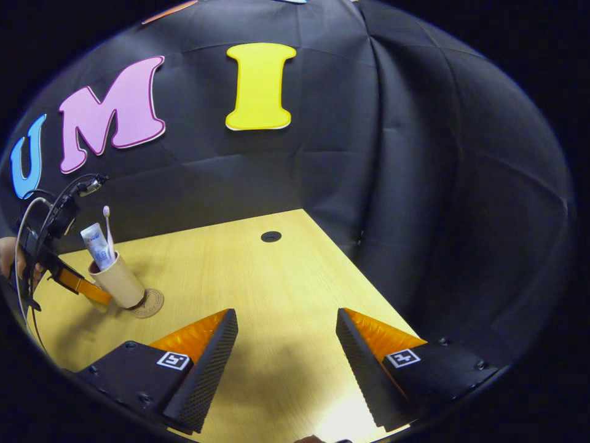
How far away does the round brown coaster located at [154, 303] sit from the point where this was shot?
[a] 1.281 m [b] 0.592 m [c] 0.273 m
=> [c]
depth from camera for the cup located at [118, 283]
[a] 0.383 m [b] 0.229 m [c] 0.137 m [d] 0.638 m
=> [b]
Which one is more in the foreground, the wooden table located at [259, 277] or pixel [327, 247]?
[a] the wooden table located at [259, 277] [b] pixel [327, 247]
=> [a]
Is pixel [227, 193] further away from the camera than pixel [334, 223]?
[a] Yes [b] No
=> [b]
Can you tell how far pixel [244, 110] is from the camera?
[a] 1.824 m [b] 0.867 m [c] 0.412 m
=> [c]
